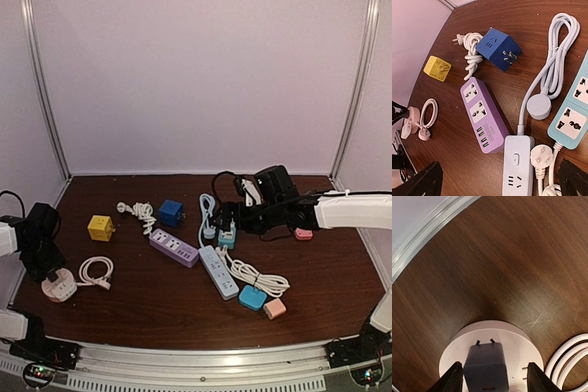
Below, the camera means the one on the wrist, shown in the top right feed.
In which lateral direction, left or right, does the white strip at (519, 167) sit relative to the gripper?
Right

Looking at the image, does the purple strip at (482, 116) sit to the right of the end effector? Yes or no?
No

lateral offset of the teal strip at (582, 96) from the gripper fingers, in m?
0.112 m right

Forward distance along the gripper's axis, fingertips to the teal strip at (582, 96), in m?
About 0.089 m

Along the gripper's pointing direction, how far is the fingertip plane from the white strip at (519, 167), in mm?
About 67 mm

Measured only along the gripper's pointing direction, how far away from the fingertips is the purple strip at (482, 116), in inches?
About 5.9 in

